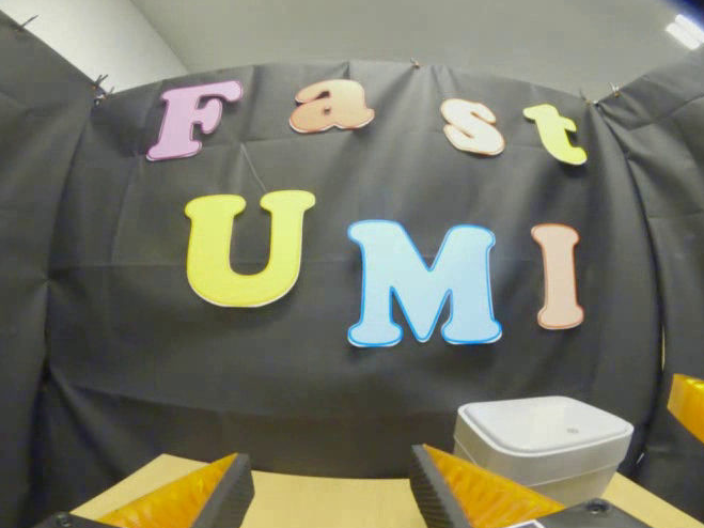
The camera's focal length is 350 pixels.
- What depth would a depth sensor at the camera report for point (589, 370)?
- 0.787 meters
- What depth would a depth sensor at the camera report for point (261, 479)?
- 0.676 meters
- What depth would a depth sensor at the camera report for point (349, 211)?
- 0.873 meters
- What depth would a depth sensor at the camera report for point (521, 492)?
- 0.089 meters
